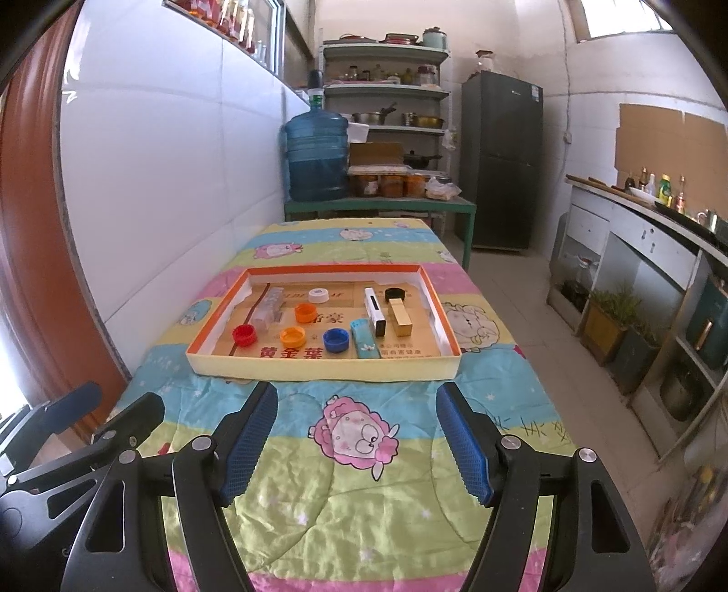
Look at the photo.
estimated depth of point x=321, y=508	17.2 cm
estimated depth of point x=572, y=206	106.7 cm
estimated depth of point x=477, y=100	147.3 cm
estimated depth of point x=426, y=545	14.3 cm
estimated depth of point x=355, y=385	27.7 cm
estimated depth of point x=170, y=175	35.3 cm
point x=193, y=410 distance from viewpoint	24.2 cm
